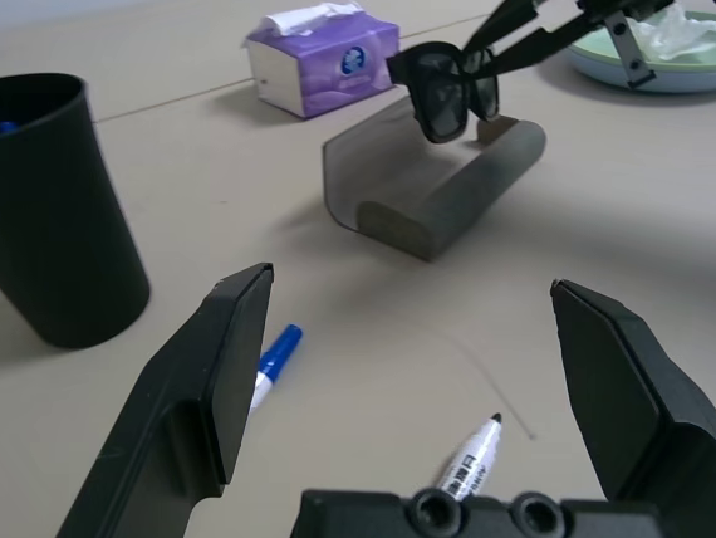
Compute the depth of point [140, 288] in camera coordinates. I need it in mm. Close to 275 mm.
Q: distance between point [530, 360] and point [702, 218] (mm)? roughly 175 mm
Report the depth value at point [486, 63]. I need it in mm. The camera is 304 mm from point [486, 63].
Is the camera closer to point [702, 218] than to point [361, 324]? No.
